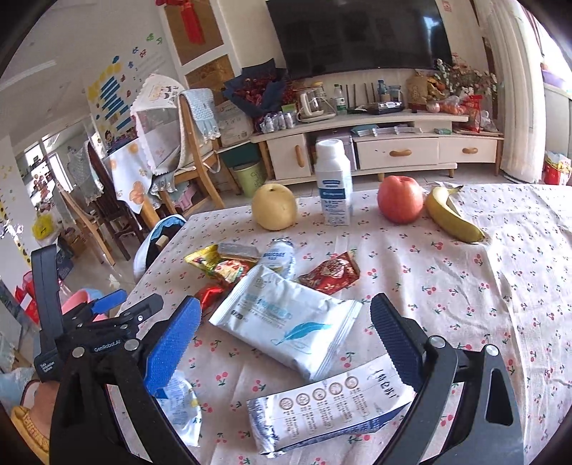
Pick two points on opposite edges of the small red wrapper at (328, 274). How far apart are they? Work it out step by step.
True span ≈ 4.2 cm
Edge pixels: (322, 262), (338, 291)
Apparent span = √((338 − 322)² + (291 − 262)²) = 33 px
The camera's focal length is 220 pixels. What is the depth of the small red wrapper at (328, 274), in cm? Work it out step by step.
Distance from the camera = focal length × true span ÷ apparent span = 220 × 4.2 ÷ 33 = 28.0 cm
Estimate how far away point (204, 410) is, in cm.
16.7
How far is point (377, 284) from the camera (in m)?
0.25
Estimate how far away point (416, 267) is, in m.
0.25
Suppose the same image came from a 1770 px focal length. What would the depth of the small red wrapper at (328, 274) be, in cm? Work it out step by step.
Distance from the camera = focal length × true span ÷ apparent span = 1770 × 4.2 ÷ 33 = 225.3 cm
